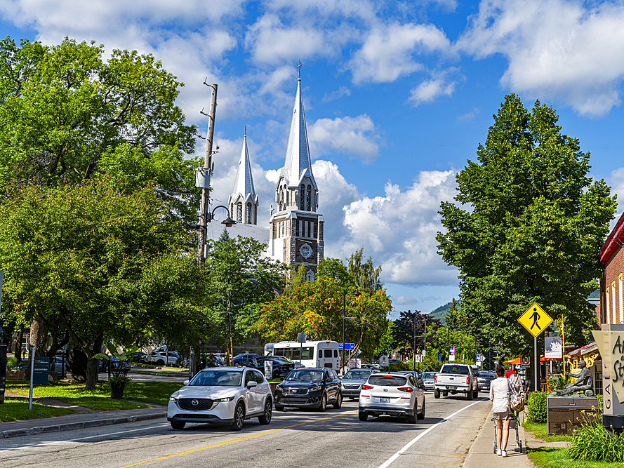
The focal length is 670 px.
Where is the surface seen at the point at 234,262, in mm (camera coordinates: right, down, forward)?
(-7871, 2936, 68503)

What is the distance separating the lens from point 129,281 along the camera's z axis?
24.2 meters

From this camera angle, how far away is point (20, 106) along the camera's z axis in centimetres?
3086

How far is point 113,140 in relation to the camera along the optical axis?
34.0 meters

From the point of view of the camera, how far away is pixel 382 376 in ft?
68.1

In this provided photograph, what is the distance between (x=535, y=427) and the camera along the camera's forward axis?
17.9 meters

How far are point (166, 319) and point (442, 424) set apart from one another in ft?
35.8

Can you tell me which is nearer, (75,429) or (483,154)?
(75,429)

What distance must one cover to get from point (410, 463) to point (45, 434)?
8512 mm

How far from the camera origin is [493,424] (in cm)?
2039

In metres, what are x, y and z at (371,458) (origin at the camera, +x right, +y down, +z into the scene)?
(1.08, 4.08, 12.15)

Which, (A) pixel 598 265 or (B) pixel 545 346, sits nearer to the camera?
(B) pixel 545 346

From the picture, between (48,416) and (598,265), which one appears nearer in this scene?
(48,416)

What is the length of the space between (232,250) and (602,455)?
60.0 m

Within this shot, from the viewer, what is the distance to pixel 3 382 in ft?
62.5

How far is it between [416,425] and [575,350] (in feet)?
52.3

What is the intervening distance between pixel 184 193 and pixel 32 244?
11918mm

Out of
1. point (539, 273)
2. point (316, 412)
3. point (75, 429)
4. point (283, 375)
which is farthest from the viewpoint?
point (283, 375)

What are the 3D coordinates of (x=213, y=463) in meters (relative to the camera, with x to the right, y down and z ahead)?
(-1.56, 3.62, 10.61)

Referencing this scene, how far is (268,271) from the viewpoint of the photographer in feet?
241

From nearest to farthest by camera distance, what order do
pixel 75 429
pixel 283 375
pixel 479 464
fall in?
pixel 479 464
pixel 75 429
pixel 283 375

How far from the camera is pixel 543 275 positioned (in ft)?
98.2

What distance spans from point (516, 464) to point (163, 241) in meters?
18.4
